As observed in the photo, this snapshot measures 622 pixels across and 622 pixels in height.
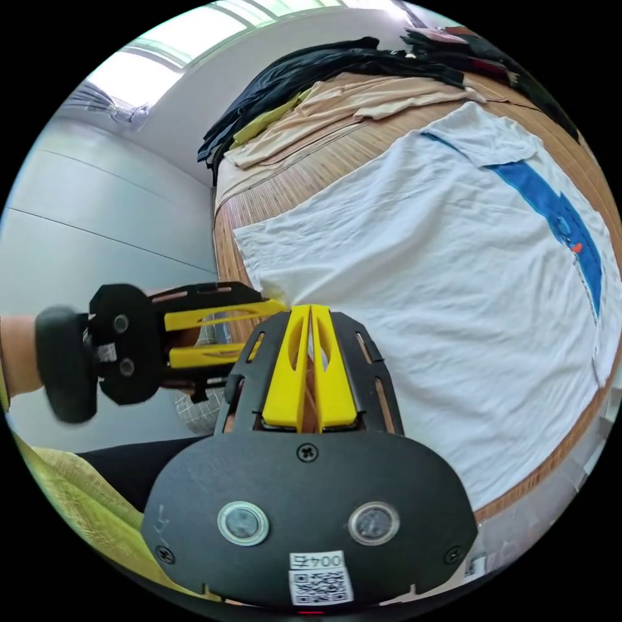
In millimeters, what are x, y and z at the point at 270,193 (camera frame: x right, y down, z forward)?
(-94, -277, 349)

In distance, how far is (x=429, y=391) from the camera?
19.1cm

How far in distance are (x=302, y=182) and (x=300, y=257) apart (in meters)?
0.199

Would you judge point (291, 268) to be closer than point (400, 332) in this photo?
No

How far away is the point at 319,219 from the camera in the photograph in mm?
298

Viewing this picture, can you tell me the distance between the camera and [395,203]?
25.4cm

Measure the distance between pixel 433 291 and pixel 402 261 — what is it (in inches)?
2.46

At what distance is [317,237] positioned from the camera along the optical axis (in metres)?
0.290

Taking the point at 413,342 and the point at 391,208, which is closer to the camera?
the point at 413,342

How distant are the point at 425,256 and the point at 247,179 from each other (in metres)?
0.483

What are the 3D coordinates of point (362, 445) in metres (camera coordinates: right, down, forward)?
(0.016, 0.041, 0.048)

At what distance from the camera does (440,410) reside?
7.14 inches

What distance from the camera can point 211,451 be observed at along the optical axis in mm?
43

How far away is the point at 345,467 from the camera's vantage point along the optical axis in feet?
0.139

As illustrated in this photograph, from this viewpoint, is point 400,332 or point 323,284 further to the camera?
point 323,284

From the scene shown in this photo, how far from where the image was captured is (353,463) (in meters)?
0.043

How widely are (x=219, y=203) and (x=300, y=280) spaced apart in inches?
15.33

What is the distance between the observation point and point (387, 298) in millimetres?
237

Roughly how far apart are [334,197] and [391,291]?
210mm

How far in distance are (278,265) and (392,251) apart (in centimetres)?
18.3

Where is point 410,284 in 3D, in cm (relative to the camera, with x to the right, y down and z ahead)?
(13.7, -4.3, 22.9)
